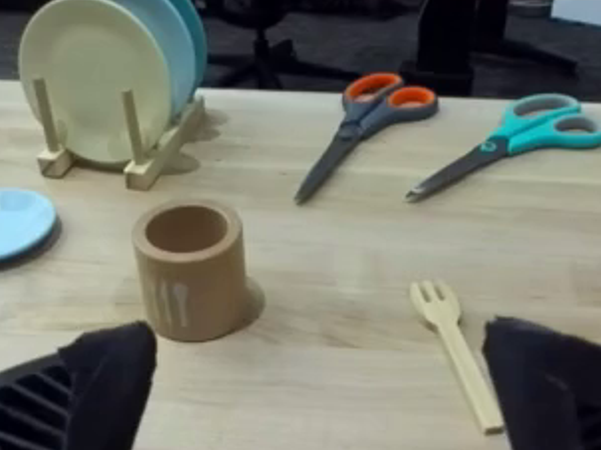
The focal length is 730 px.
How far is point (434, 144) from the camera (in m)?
0.574
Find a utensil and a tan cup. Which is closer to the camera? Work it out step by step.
Utensil: at (542, 124), depth ≈ 57.8 cm
Tan cup: at (190, 233), depth ≈ 41.2 cm
Depths: 41.2 < 57.8
Closer to the camera: tan cup
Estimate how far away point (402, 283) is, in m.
0.445
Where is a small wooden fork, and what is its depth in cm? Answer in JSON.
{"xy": [432, 295], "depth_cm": 43.4}
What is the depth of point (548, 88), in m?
2.435
